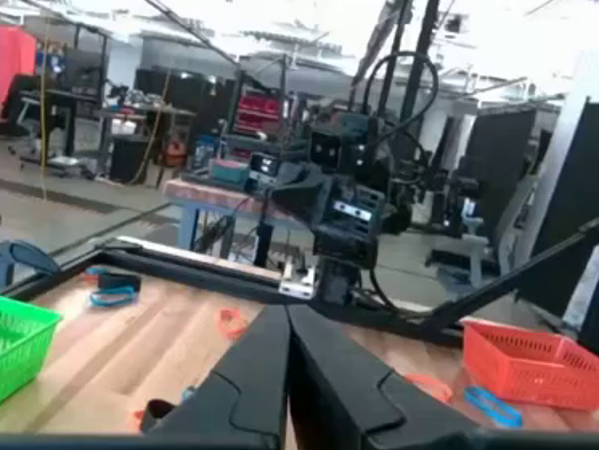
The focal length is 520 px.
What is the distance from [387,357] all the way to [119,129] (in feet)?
16.342

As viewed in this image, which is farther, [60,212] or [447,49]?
[447,49]

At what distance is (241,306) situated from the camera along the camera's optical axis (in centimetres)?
74.3

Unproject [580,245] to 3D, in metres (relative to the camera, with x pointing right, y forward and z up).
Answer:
(0.380, 0.750, -0.028)

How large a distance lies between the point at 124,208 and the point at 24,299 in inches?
167.79

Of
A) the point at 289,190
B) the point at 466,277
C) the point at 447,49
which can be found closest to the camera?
the point at 289,190

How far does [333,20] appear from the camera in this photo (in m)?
4.684

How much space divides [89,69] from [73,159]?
96.4cm

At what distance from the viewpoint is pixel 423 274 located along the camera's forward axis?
374.1cm

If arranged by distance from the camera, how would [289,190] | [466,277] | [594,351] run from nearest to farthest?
[289,190]
[594,351]
[466,277]

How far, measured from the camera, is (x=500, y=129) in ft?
14.132

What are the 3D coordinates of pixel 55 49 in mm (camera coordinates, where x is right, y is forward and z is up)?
(-2299, 4705, 1657)

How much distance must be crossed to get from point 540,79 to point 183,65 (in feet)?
10.384

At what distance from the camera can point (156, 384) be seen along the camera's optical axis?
478 millimetres

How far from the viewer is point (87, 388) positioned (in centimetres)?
44.3

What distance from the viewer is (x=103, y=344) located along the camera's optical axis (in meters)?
0.532

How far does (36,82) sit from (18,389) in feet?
15.924

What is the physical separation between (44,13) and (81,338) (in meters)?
5.112

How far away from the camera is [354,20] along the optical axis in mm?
4665

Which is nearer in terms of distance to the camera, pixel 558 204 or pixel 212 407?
pixel 212 407

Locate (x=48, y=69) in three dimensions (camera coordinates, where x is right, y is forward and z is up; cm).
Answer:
(-229.0, 455.8, 141.8)

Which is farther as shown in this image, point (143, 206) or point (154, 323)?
point (143, 206)

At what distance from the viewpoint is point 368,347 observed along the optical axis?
2.268 ft
